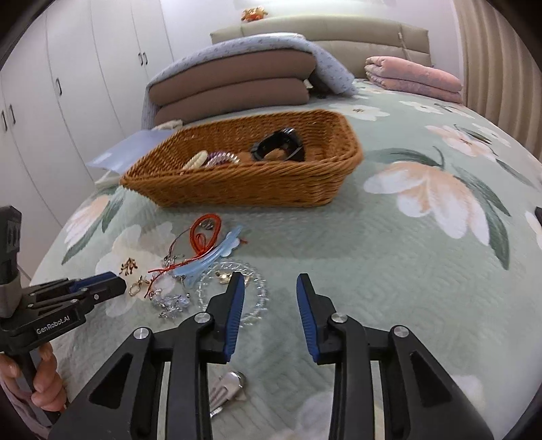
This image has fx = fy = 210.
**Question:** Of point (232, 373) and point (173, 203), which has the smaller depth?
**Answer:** point (232, 373)

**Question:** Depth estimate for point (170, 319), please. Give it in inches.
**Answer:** roughly 5.6 in

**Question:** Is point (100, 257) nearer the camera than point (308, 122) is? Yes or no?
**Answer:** yes

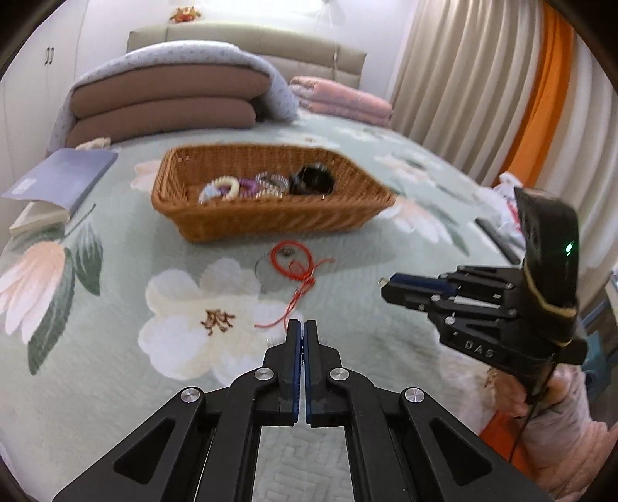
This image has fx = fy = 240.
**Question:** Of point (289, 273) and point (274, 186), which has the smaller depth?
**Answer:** point (289, 273)

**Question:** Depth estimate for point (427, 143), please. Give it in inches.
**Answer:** roughly 63.2 in

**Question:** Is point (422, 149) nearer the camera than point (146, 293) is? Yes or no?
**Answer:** no

